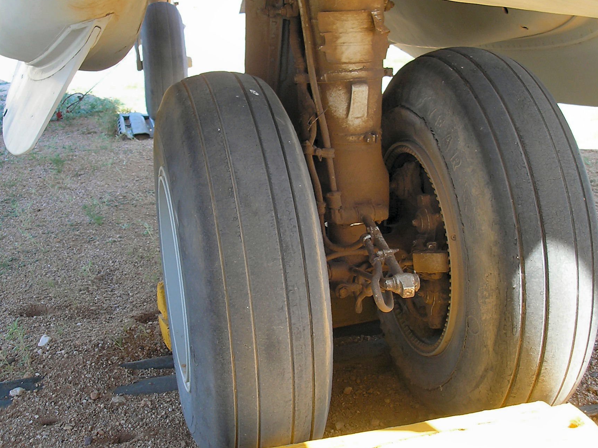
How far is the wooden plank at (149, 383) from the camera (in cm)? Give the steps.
Opposite edges: (113, 391), (177, 382)
True size: about 22.4 cm
Apparent size = sqrt((177 - 113)^2 + (391 - 382)^2) = 65 px
Focal length: about 590 px
Depth = focal length * true size / apparent size = 590 * 22.4 / 65 = 203.3 cm
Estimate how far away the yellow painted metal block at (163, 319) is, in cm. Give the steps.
Opposite edges: (160, 281), (167, 348)
True size: about 23.3 cm
Apparent size = sqrt((167 - 160)^2 + (348 - 281)^2) = 67 px
Depth = focal length * true size / apparent size = 590 * 23.3 / 67 = 205.2 cm
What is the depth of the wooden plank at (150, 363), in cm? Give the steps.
Opposite edges: (120, 364), (173, 362)
True size: about 19.6 cm
Apparent size = sqrt((173 - 120)^2 + (364 - 362)^2) = 53 px
Depth = focal length * true size / apparent size = 590 * 19.6 / 53 = 218.2 cm
